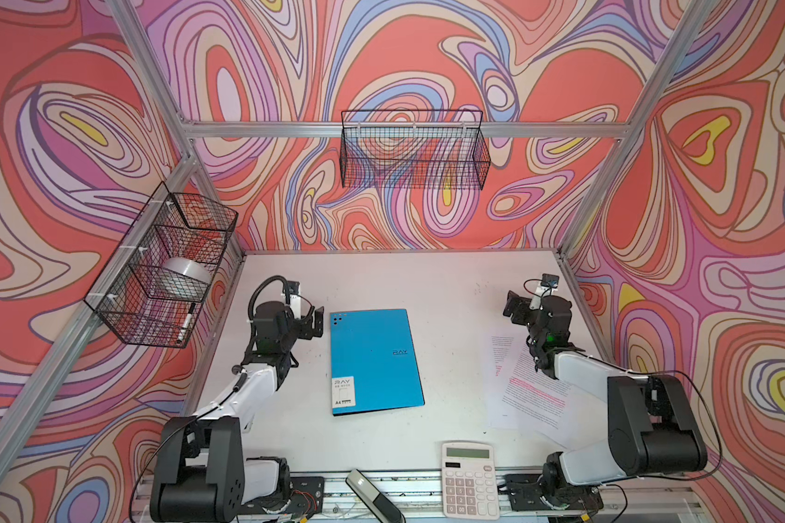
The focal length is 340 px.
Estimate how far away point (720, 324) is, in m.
0.69
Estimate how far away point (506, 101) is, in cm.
90.2
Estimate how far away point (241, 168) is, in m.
1.02
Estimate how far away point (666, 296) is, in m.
0.82
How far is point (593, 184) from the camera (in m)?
1.07
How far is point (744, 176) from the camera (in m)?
0.64
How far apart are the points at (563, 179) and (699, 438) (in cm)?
84.4
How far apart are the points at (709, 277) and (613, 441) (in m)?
0.48
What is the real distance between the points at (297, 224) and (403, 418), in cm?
73.4
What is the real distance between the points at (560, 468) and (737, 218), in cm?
58.7
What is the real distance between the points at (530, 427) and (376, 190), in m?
0.81
